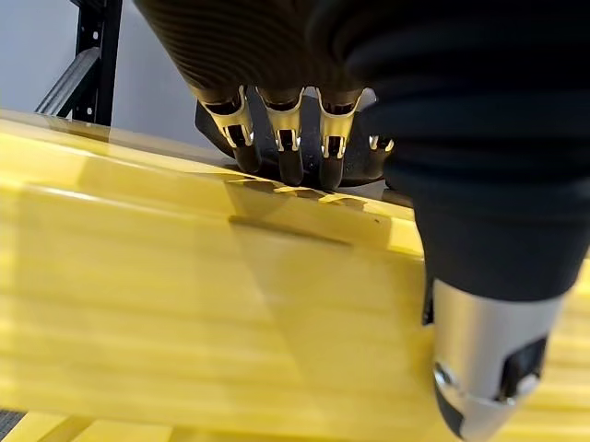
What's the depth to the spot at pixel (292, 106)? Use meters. approx. 0.145 meters
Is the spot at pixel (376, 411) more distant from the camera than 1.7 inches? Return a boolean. true
